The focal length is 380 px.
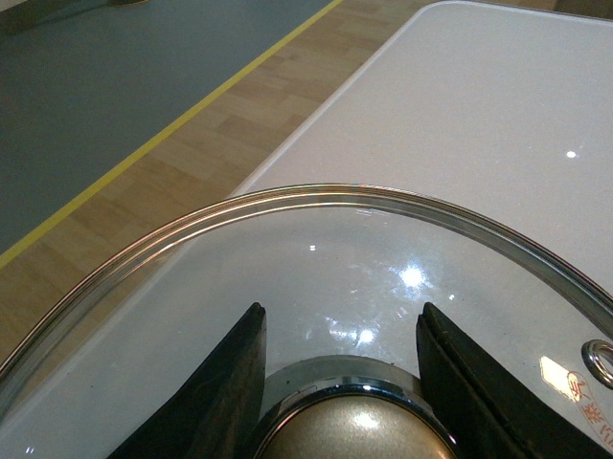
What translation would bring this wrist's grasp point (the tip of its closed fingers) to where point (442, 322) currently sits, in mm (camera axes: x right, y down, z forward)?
(23, -1, -13)

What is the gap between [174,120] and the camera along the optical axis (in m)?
1.697

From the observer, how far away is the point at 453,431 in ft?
0.256

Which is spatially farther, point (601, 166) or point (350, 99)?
point (350, 99)

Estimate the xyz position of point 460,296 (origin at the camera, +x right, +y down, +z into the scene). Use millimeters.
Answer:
(86, 34, 213)

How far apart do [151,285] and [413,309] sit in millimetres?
155

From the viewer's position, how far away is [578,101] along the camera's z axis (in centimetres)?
32.7

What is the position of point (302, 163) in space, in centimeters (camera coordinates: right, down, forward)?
(-0.3, -5.7, 30.3)

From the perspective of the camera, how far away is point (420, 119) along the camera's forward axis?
1.076 feet

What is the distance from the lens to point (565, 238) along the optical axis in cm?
24.0

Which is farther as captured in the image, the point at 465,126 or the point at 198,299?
the point at 465,126

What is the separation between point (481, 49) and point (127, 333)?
415 millimetres

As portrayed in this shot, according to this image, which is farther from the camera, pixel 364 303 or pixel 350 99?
pixel 350 99

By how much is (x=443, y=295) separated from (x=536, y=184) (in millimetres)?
126

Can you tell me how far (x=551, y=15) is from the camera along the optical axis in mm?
421

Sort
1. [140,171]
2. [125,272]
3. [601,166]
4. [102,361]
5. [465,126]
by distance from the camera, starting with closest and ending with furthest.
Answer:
1. [125,272]
2. [102,361]
3. [601,166]
4. [465,126]
5. [140,171]

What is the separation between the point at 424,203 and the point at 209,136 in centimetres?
156.6

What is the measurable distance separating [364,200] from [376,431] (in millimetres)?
117

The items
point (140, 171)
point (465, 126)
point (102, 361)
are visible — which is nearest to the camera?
point (102, 361)

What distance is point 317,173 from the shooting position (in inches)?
11.58

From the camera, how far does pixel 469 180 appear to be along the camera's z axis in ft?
0.915

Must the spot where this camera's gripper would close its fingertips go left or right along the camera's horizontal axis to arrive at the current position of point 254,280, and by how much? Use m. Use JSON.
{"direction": "left", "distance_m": 0.039}

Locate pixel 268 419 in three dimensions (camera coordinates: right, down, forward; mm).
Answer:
(-7, 36, 75)

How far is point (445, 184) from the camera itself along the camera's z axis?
27.9cm

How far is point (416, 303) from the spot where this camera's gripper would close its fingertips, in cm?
12.3

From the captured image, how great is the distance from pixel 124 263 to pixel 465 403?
0.425ft

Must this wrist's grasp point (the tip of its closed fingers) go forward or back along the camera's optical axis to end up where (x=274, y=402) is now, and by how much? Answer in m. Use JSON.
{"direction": "back", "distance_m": 0.024}
